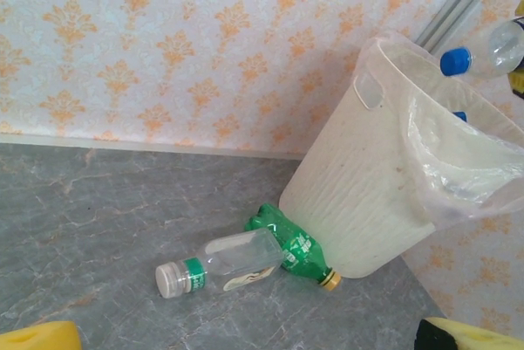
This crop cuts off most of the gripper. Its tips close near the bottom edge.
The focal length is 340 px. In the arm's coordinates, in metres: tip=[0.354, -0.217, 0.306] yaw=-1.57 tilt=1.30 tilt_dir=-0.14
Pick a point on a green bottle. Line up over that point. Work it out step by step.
Green bottle: pixel (303, 257)
Where the gripper would land: below the picture
Offset right in the picture ≈ 0.208 m
Offset up in the picture ≈ 0.270 m
Picture right, in the arm's axes = (cos(yaw), sin(yaw)) = (cos(-1.57), sin(-1.57)) = (0.001, -1.000)
Picture up, in the arm's axes = (-sin(yaw), cos(yaw)) = (1.000, 0.001)
Move = offset right × picture right + offset up × picture up = 0.208 × (0.001, -1.000) + 0.270 × (1.000, 0.001) = (0.270, -0.208) m
New position = tip + move = (0.354, -0.217) + (0.270, -0.208) = (0.624, -0.425) m
Length of the move = √(0.270² + (-0.208)²) = 0.341 m
Lined up before the move (within 0.02 m)? 0.341 ≥ 0.02, so no
